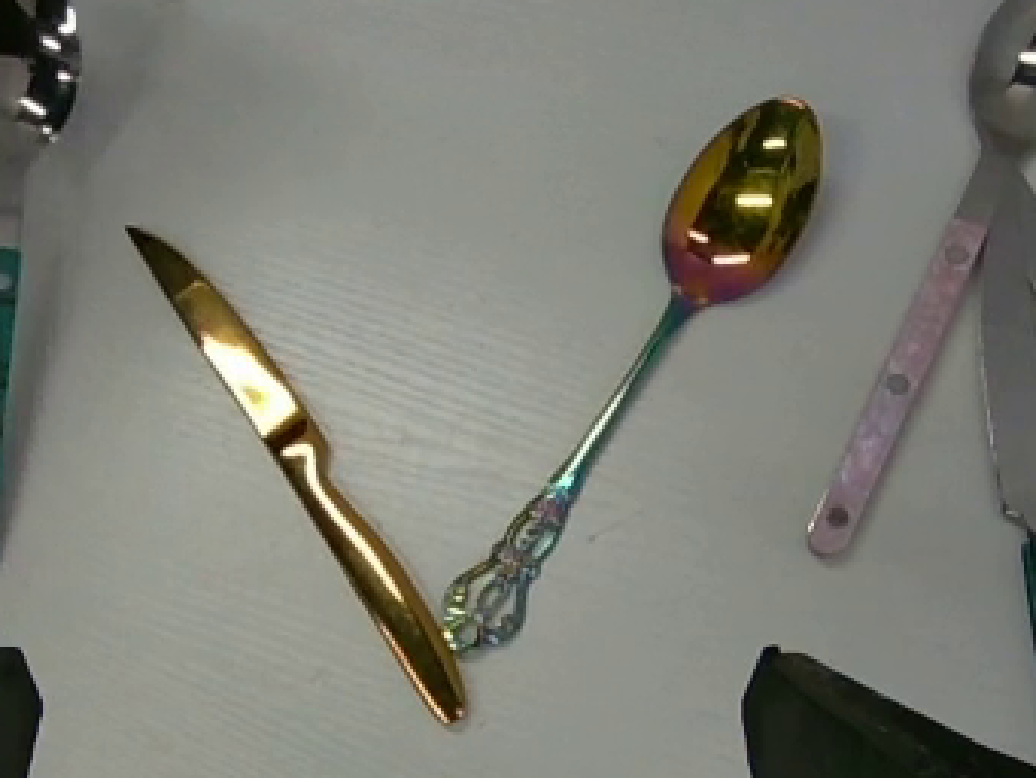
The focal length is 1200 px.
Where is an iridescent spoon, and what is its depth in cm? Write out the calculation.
Location: (745, 196)
Edges: (490, 647), (801, 104)
Apparent size = √((801 − 490)² + (647 − 104)²) = 626 px
True size ≈ 19.4 cm
Depth = focal length × true size ÷ apparent size = 1200 × 19.4 ÷ 626 = 37.2 cm
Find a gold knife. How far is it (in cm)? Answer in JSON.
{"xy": [402, 612], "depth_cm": 38.3}
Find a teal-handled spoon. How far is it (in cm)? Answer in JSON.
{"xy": [16, 101], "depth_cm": 42.0}
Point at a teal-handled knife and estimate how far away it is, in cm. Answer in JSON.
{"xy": [1010, 317], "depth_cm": 36.9}
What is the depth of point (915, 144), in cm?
39.1
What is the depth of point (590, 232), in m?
0.406
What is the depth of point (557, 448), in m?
0.390
